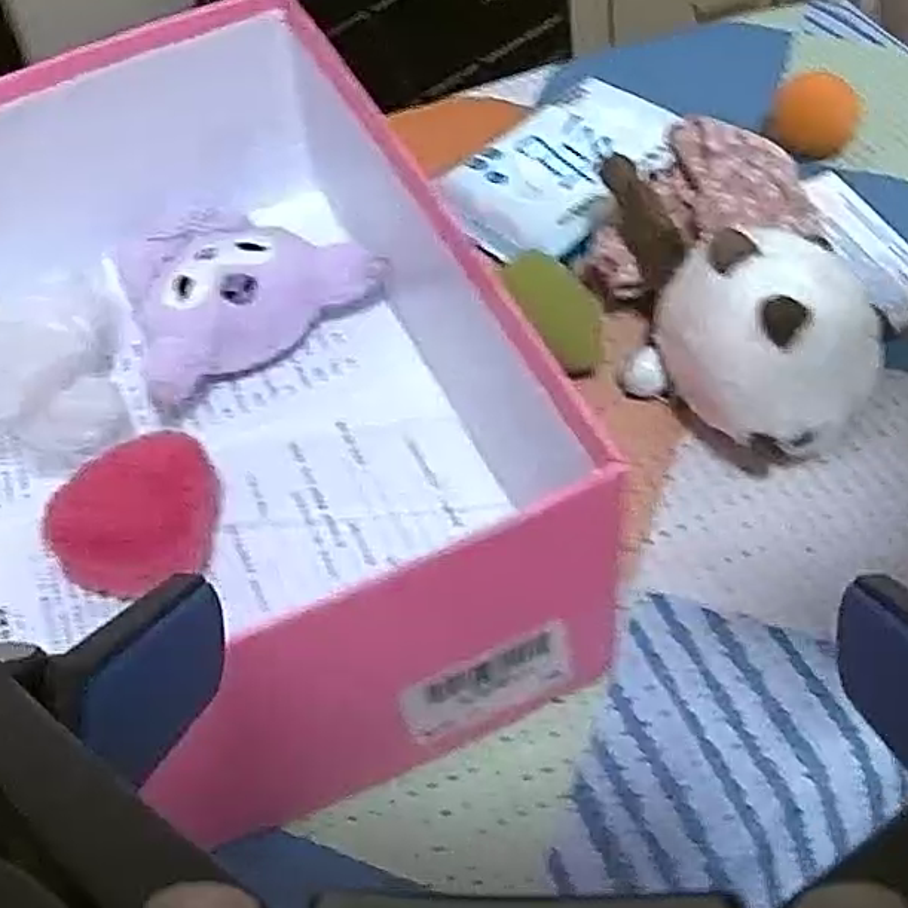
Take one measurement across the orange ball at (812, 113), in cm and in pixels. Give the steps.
Actual span ≈ 4.3 cm
Edge pixels: (773, 96), (857, 133)
Span in the image = √((857 - 773)² + (133 - 96)²) = 92 px
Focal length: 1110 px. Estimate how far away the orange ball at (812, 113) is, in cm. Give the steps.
Depth = focal length × actual span / span in the image = 1110 × 4.3 / 92 = 51.9 cm
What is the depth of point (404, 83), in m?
1.043
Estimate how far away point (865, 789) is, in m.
0.298
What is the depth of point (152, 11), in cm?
112.3
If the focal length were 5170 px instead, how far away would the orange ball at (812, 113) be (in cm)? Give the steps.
Depth = focal length × actual span / span in the image = 5170 × 4.3 / 92 = 241.6 cm
